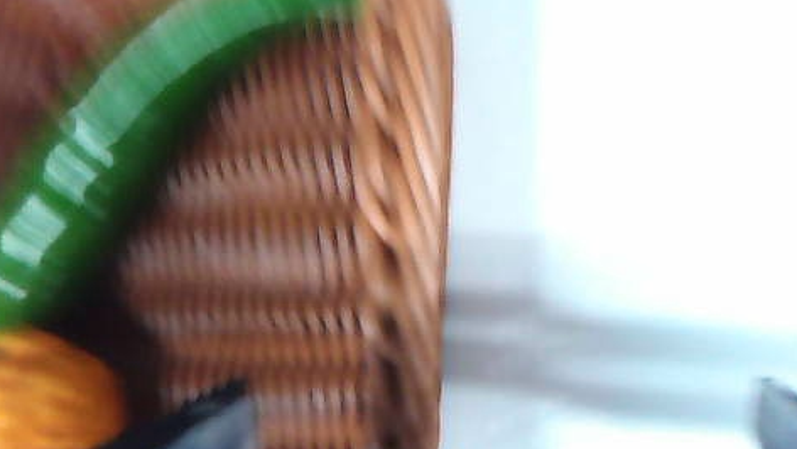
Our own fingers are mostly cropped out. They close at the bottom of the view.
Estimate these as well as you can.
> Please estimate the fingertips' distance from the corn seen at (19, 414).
Around 13.6 centimeters
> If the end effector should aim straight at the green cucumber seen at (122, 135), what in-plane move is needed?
10.4 centimeters left / 2.6 centimeters up
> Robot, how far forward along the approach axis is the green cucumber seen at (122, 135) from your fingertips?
Around 10.1 centimeters
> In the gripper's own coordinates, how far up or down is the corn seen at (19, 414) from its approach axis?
3.3 centimeters down
